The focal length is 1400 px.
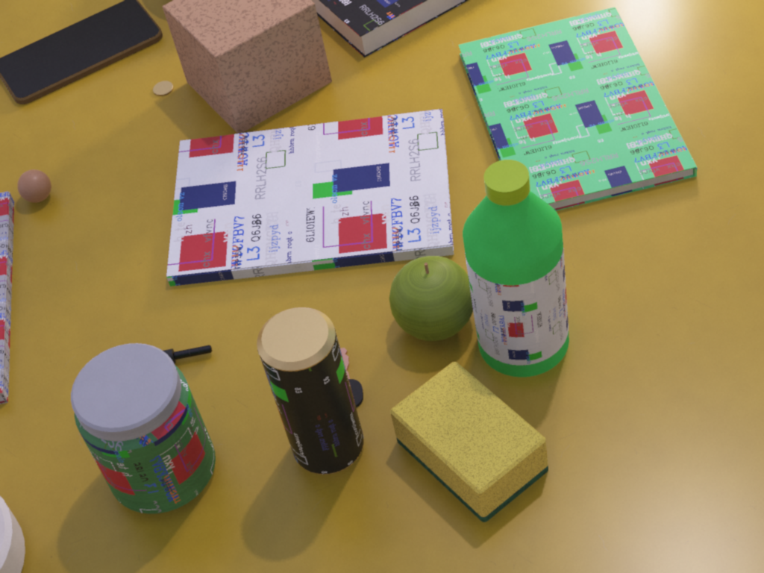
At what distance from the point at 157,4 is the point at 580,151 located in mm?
483

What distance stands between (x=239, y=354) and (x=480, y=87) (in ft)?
1.10

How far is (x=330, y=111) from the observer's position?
4.148 ft

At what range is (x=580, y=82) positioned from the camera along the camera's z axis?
48.26 inches

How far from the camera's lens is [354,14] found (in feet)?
4.29

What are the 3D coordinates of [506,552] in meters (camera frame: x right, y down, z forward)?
(0.085, 0.181, 0.954)

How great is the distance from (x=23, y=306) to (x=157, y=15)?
0.37 metres

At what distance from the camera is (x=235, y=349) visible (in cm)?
110.2

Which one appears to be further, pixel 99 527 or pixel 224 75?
pixel 224 75

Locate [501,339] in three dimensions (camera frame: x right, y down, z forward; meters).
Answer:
(0.087, 0.038, 1.016)

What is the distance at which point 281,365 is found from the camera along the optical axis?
91.6 centimetres

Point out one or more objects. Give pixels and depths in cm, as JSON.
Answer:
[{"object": "book", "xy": [576, 110], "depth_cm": 120.4}, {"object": "box", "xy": [249, 54], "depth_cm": 121.2}]

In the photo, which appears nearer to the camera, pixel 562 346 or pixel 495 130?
pixel 562 346

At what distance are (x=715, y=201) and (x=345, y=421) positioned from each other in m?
0.37

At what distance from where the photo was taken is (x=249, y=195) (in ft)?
3.92

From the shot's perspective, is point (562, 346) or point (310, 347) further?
point (562, 346)

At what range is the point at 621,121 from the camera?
118.8 cm

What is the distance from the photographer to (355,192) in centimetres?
117.8
